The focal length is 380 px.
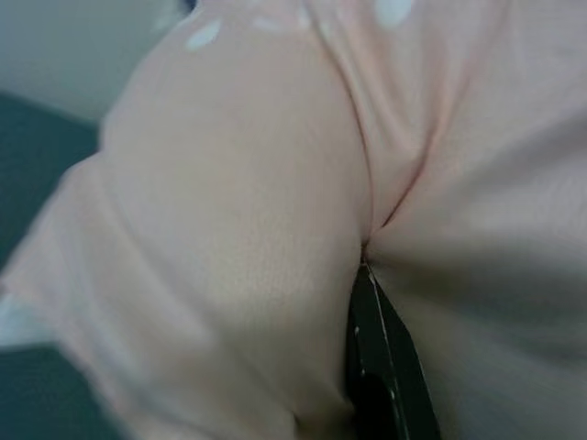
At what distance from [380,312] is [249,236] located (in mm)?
31

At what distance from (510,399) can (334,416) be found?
0.115 feet

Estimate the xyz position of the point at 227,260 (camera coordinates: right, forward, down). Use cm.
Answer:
(-1.3, 7.2, 0.8)

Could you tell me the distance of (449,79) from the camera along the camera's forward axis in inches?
3.42

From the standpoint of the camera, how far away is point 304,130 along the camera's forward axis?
94mm

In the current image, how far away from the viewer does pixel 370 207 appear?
93 millimetres

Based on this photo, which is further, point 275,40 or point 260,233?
point 275,40

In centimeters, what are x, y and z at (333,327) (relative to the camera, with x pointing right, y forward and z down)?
(0.7, 7.3, 2.1)

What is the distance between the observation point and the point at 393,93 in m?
0.093

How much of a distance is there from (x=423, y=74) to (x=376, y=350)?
6.5 centimetres

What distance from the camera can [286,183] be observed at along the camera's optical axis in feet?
0.289

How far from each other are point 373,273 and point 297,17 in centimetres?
7.0

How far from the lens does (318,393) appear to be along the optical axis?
0.070m

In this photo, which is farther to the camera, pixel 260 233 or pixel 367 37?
pixel 367 37

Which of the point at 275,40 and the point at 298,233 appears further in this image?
the point at 275,40

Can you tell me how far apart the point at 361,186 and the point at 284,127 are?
0.079ft

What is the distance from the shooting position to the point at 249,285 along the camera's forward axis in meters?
0.070

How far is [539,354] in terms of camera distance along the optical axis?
0.076 m

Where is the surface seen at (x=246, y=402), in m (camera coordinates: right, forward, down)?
(-0.009, 0.069, 0.034)

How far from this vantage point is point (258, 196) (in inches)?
3.17
